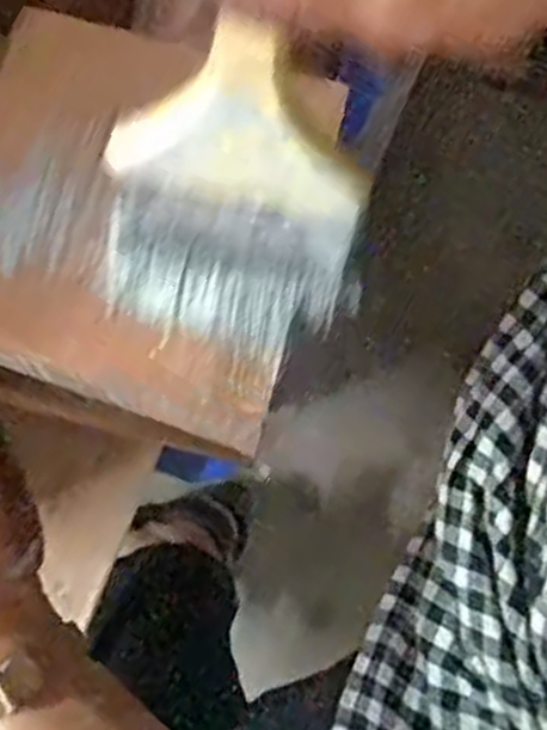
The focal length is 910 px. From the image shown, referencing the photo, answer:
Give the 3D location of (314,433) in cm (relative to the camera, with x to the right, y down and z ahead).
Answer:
(3.9, 5.9, 87.9)

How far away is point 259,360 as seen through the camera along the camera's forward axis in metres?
0.29

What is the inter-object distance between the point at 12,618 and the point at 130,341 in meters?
0.10

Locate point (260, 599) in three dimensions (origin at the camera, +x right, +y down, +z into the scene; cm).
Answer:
(-1.1, 20.5, 86.9)

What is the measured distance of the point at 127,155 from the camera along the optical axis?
24.1 cm

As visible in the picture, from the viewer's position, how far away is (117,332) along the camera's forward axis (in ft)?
0.97

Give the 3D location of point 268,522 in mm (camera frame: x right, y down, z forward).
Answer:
(-4, 141, 886)

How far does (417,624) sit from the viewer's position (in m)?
0.45

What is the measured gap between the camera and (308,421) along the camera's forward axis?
2.901 feet

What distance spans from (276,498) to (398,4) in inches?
29.20

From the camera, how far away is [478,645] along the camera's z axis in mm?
414

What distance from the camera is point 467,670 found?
419mm

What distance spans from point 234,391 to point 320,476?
584mm

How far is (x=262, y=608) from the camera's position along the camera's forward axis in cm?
86.8

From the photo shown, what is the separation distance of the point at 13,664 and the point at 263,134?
0.19 metres

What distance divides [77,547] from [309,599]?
1.425ft

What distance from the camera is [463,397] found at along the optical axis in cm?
44.3
